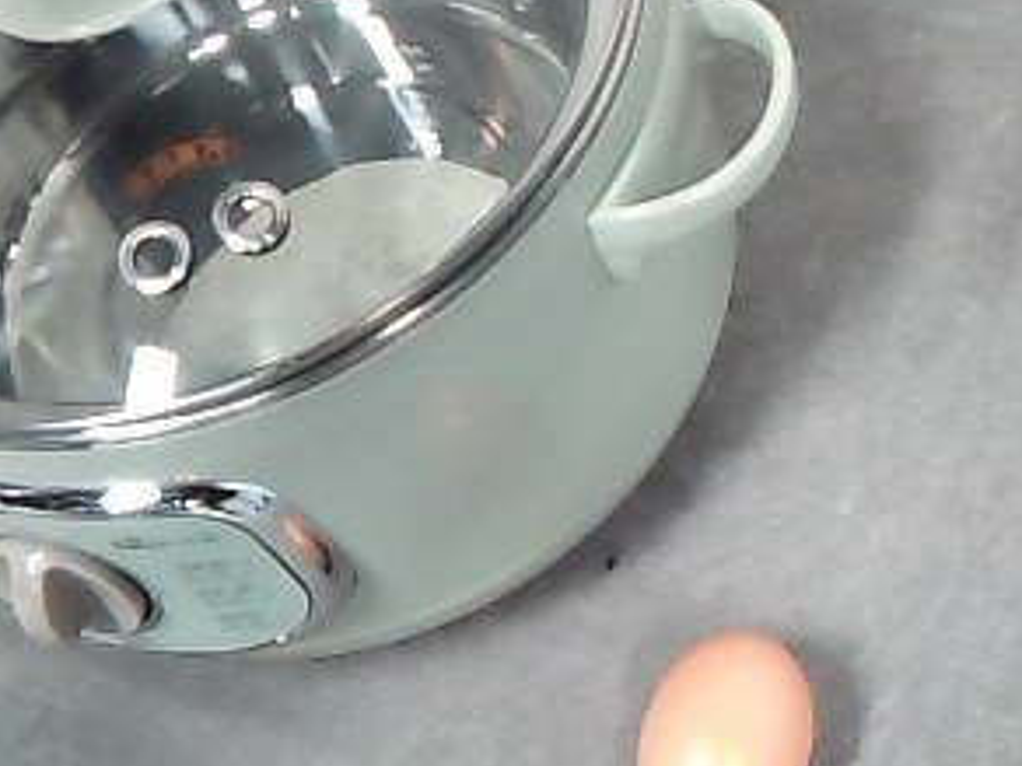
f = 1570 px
**Which half, bottom or top, does the lid seen at (176, 64) occupy after the frame is given a three-quarter turn clockwise?**
Bottom

**Which word wrongly describes where the egg seen at (729, 725) is relative to the knob seen at (68, 596), right or left?**
Left

**To look directly at the lid seen at (176, 64), should a person sharing the camera's viewpoint turn right or left?**
Left

